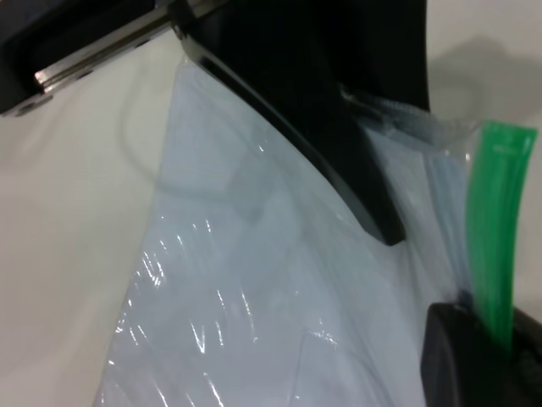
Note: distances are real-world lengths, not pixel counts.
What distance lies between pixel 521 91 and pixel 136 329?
0.231 meters

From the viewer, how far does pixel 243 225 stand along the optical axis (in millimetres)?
284

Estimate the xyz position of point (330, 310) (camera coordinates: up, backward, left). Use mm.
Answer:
(-51, -255, -32)

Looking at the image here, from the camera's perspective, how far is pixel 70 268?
0.312 m

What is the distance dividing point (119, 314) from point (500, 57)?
0.790 feet

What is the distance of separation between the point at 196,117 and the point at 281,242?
0.093m

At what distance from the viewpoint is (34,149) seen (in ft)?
1.121

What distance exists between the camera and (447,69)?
259 mm

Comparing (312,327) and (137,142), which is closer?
(312,327)

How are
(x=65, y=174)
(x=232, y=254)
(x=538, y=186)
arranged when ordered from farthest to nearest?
1. (x=65, y=174)
2. (x=232, y=254)
3. (x=538, y=186)

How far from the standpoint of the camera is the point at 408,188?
0.158 meters

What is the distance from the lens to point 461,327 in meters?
0.114

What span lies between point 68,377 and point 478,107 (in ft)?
0.868

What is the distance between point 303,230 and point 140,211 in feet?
0.329

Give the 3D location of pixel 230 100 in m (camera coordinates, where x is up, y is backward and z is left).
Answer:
(0.063, -0.300, 0.021)

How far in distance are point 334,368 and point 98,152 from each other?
192mm

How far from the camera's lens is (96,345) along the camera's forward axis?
0.966 feet

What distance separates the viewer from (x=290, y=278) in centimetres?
26.8

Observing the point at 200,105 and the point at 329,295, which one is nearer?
the point at 329,295

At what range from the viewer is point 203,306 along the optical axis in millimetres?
280

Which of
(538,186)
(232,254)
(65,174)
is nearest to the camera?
(538,186)

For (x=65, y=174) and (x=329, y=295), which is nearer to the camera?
(x=329, y=295)

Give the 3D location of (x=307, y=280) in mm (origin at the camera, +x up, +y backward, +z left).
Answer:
(-37, -264, -21)
